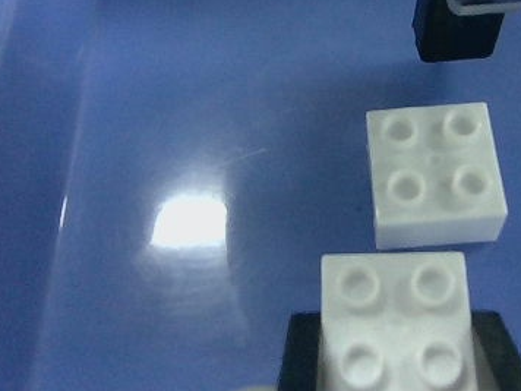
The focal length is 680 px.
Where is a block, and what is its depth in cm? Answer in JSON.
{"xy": [436, 183], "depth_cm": 16.8}
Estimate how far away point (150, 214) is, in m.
0.189
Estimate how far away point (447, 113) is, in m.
0.176
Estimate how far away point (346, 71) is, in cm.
21.0
